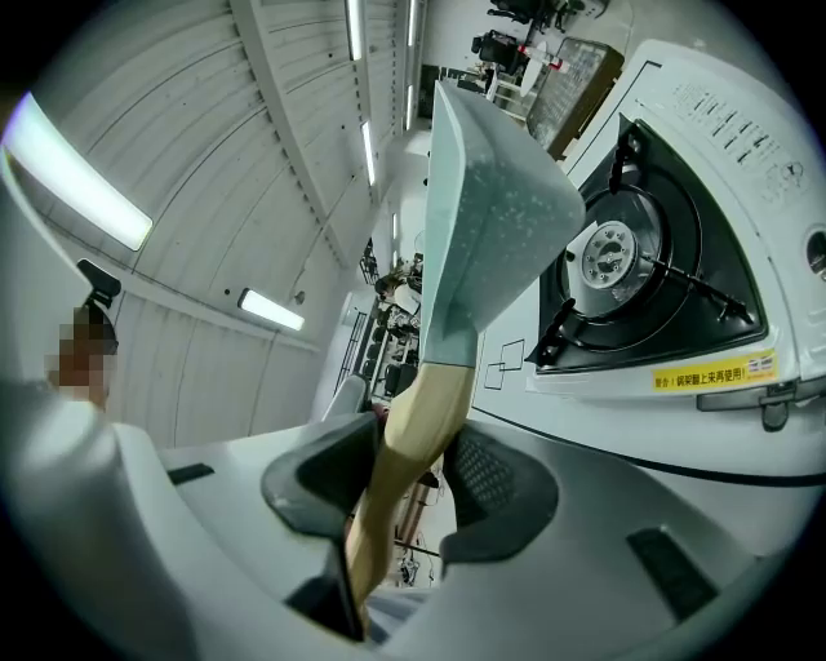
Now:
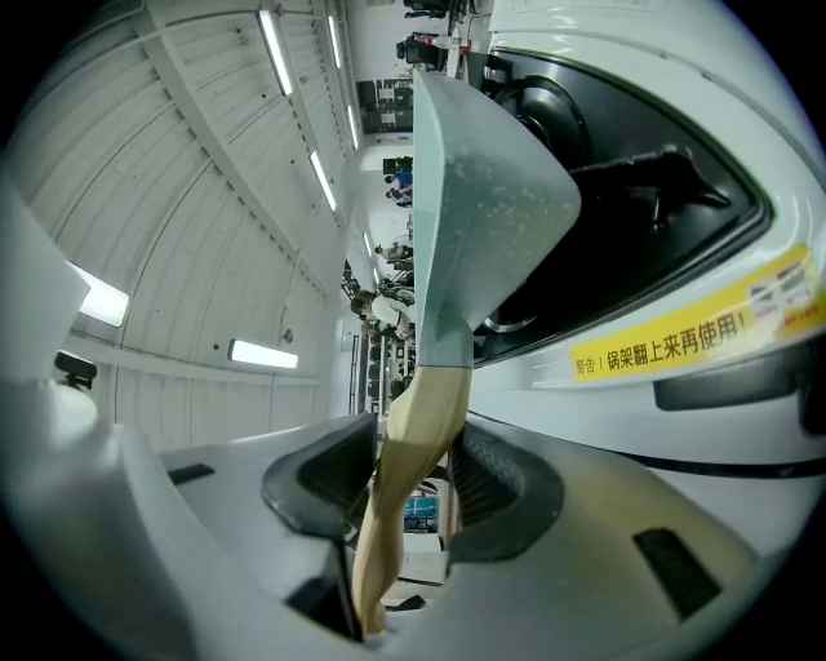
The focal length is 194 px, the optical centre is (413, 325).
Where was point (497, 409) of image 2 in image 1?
[521, 413]
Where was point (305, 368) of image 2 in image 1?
[307, 332]
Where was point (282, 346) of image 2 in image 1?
[291, 306]
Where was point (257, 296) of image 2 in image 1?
[278, 251]
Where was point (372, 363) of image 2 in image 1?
[373, 343]
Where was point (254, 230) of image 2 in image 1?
[291, 185]
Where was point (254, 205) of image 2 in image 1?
[296, 161]
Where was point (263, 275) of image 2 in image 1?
[289, 232]
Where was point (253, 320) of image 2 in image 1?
[269, 274]
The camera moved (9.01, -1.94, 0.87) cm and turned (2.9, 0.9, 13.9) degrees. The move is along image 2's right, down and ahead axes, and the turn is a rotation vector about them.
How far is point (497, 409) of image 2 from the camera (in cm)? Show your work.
Match in image 1: (521, 413)
Lens distortion: too large to triangulate
Depth ≈ 32.0 cm
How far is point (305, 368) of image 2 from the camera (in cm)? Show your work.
Match in image 1: (307, 332)
Lens distortion: too large to triangulate
Depth ≈ 344.6 cm
